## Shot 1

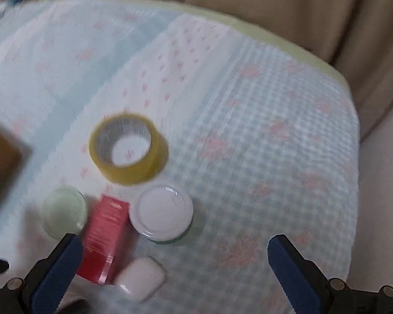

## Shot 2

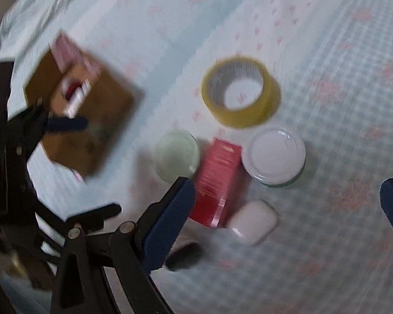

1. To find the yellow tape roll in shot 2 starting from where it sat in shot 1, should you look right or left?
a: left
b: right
b
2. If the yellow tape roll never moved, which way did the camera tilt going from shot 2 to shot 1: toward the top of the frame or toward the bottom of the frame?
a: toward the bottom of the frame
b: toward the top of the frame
b
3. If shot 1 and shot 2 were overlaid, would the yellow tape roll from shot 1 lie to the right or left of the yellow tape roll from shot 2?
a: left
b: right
a
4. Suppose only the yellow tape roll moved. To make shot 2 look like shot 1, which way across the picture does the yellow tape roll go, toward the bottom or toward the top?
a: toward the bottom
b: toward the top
a
